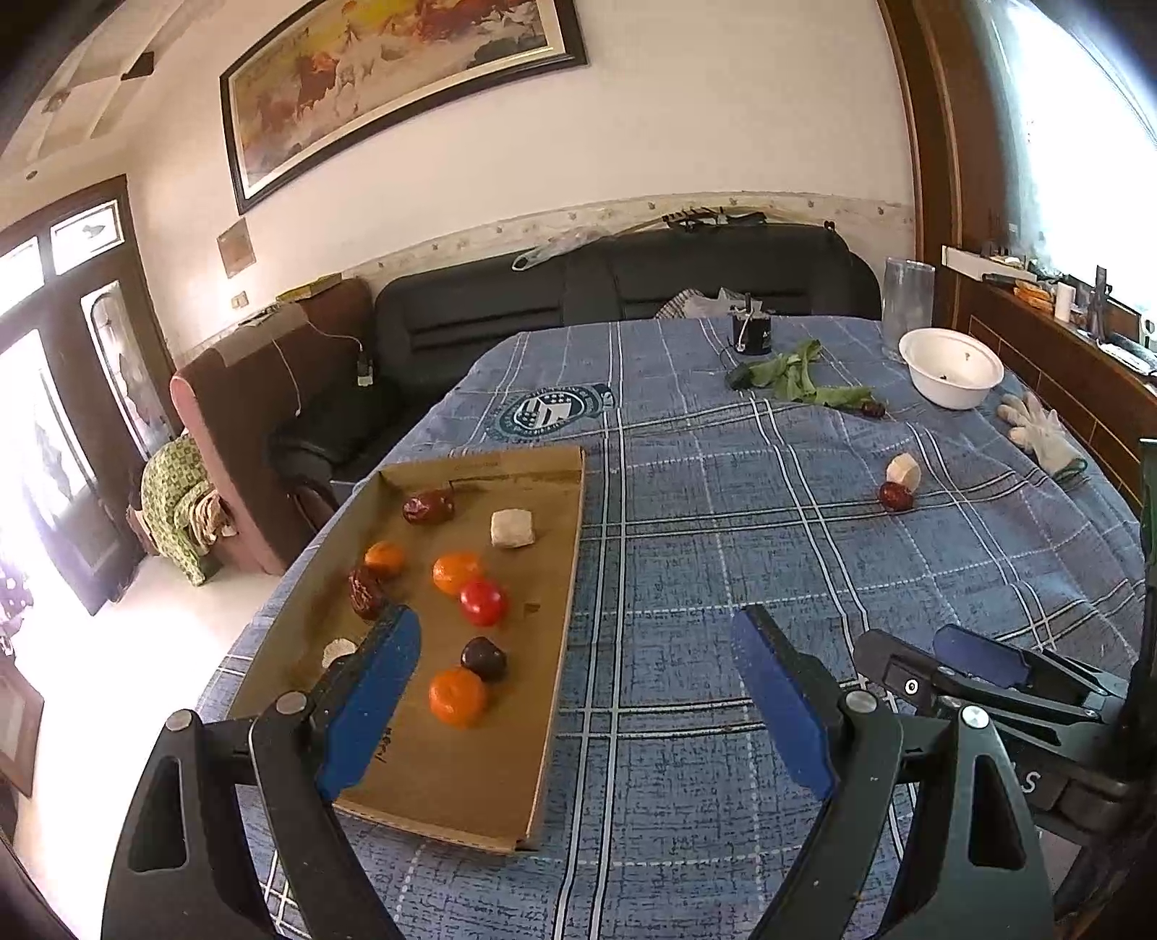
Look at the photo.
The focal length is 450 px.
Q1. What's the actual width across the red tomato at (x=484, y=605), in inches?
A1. I'd put it at 1.2 in.

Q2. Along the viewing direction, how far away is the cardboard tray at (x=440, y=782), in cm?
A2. I'd estimate 18.8 cm.

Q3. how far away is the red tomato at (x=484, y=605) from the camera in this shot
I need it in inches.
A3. 10.3 in or so.

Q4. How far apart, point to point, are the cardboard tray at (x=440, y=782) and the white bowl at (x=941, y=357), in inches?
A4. Just about 26.9 in.

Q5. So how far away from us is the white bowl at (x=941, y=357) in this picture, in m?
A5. 0.421 m from the camera.

